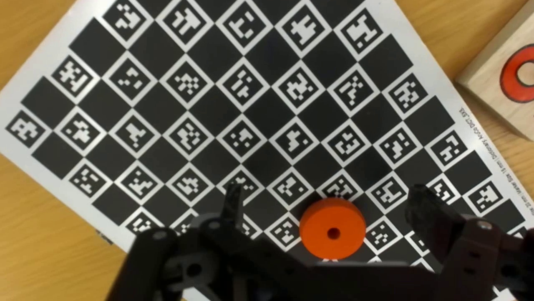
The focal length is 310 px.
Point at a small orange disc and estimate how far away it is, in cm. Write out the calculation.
Location: (332, 222)
Endpoints: (299, 228), (365, 228)
Span in the image = 365 − 299 = 66 px
Real span ≈ 3.6 cm
Distance from the camera = focal length × real span / span in the image = 310 × 3.6 / 66 = 16.9 cm
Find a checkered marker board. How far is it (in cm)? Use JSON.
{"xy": [175, 98], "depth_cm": 15.6}
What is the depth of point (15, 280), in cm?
22.4
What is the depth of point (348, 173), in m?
0.170
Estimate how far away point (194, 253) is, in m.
0.110
